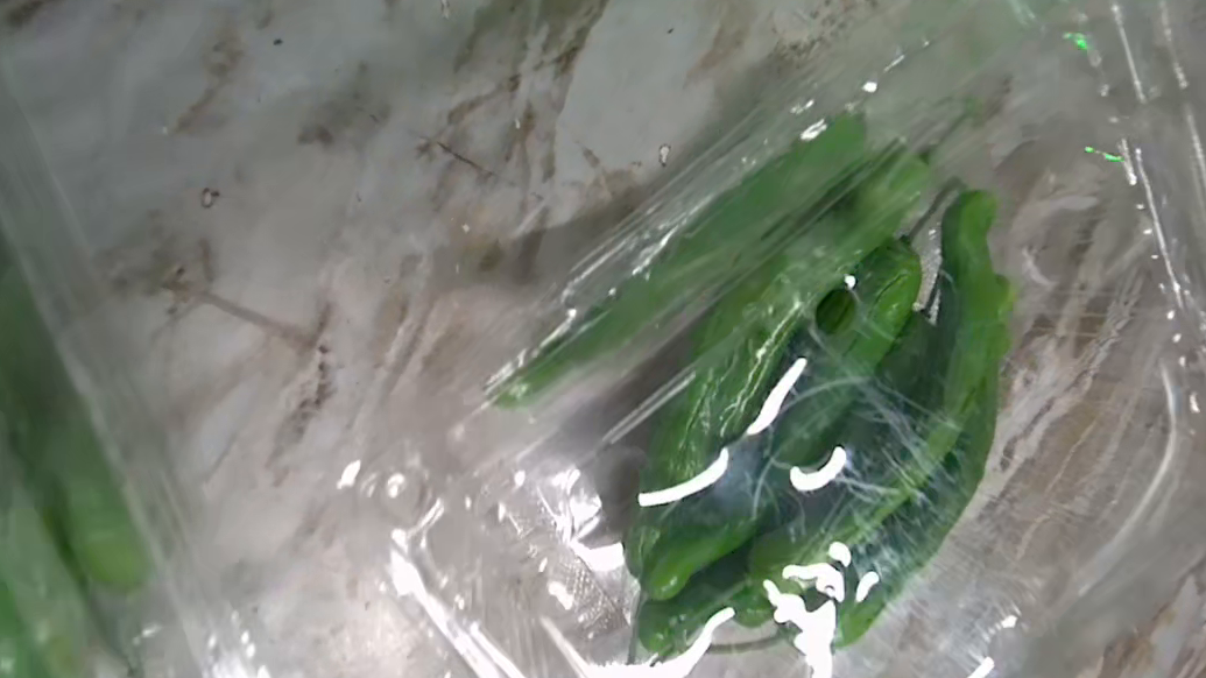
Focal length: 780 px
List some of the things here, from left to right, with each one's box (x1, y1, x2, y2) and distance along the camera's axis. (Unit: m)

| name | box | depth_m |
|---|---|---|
| green chili pepper | [492, 114, 877, 407] | 0.197 |
| green chili pepper | [625, 151, 930, 598] | 0.192 |
| green chili pepper | [635, 556, 771, 658] | 0.205 |
| green chili pepper | [642, 239, 923, 600] | 0.193 |
| green chili pepper | [749, 192, 1014, 585] | 0.198 |
| green chili pepper | [834, 376, 1000, 647] | 0.212 |

